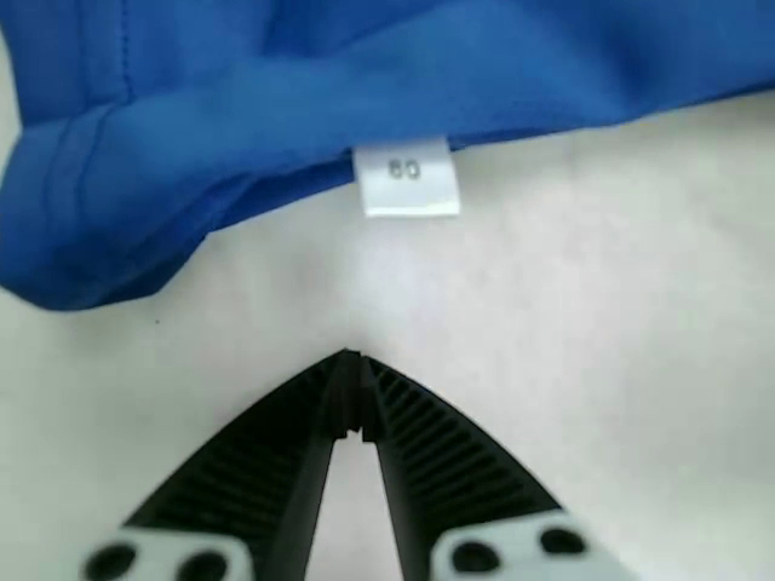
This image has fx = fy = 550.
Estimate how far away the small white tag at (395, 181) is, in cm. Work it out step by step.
Physical span ≈ 1.7 cm
Edges: (359, 185), (456, 175)
Span in the image = √((456 − 359)² + (185 − 175)²) = 98 px
Depth = focal length × physical span ÷ span in the image = 550 × 1.7 ÷ 98 = 9.5 cm
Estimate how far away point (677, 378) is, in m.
0.120
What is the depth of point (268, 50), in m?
0.101
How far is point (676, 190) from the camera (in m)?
0.110
